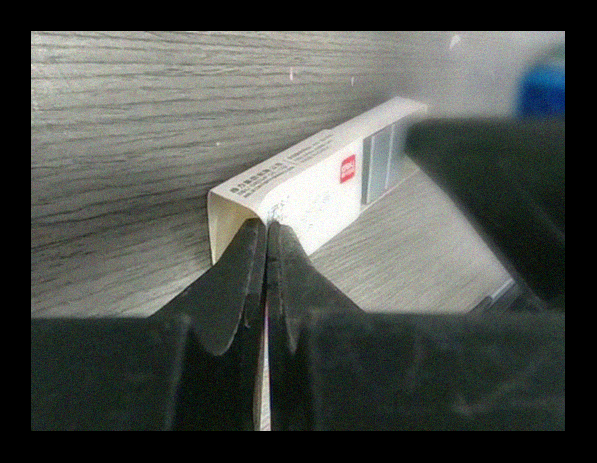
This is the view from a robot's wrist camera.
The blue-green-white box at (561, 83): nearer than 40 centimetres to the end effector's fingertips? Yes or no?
Yes.
